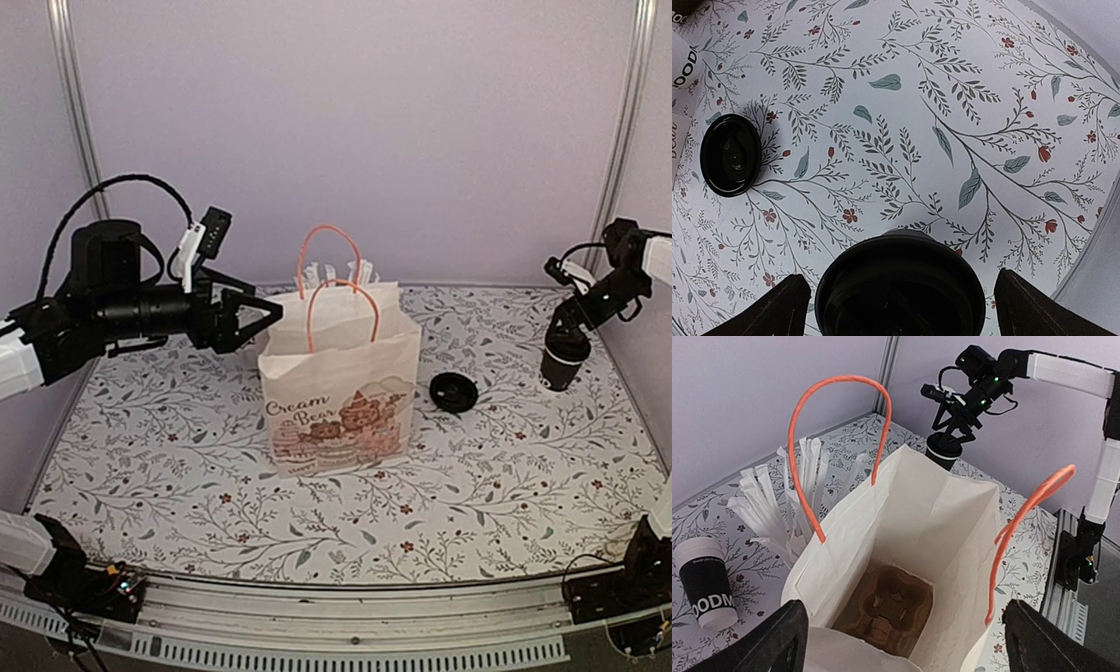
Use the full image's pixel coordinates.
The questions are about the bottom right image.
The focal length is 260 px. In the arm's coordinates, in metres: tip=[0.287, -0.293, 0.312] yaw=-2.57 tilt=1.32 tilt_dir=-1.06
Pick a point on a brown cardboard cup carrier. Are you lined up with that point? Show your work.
Brown cardboard cup carrier: pixel (888, 603)
Where the gripper would land if it went straight down: (882, 647)
Gap right in the image ≈ 0.046 m
Gap up in the image ≈ 0.137 m
Image right, in the arm's axes = (cos(yaw), sin(yaw)) = (cos(-2.57), sin(-2.57)) = (-0.841, -0.541)
Image up, in the arm's axes = (-sin(yaw), cos(yaw)) = (0.541, -0.841)
Move = gap right * image right + gap up * image up = 0.046 * (-0.841, -0.541) + 0.137 * (0.541, -0.841) = (0.035, -0.140) m
Target = tip + move = (0.287, -0.293) + (0.035, -0.140) = (0.322, -0.433) m
Distance to move = sqrt(0.035^2 + (-0.140)^2) = 0.144 m
Lined up (within 0.02 m)? 0.144 >= 0.02, so no
